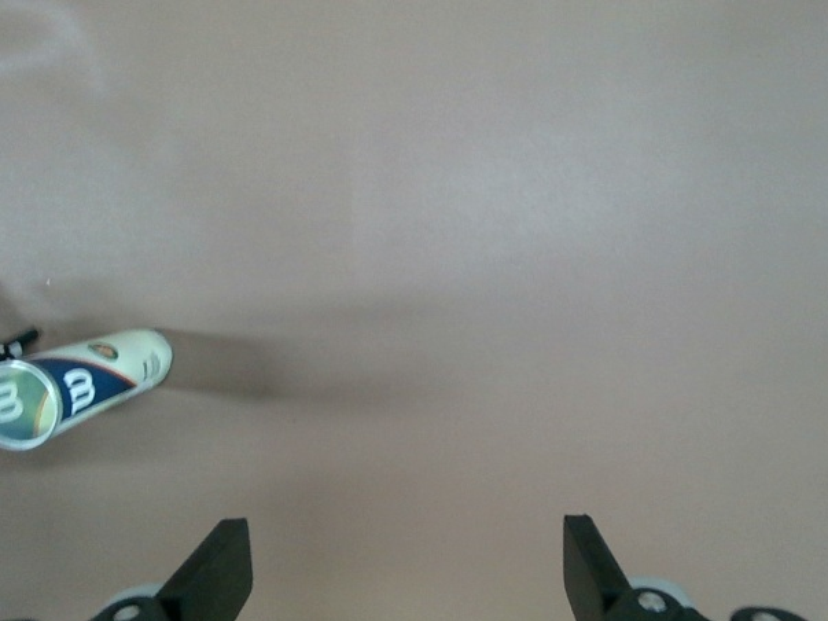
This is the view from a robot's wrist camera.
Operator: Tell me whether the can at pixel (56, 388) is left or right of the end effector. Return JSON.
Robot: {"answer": "left"}
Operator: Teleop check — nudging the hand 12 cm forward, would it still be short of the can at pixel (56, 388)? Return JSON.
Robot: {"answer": true}
